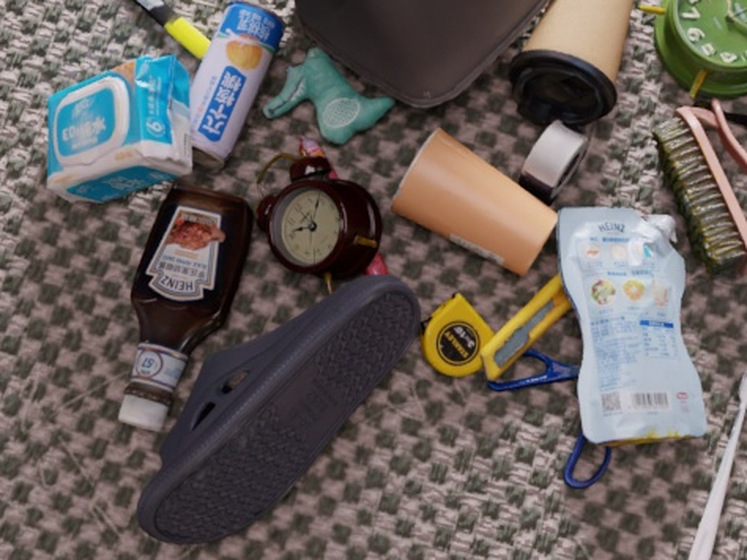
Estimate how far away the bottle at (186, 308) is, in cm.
115.3
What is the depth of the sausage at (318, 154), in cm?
119.0
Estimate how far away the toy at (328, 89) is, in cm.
121.4
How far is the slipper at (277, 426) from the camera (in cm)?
111.7
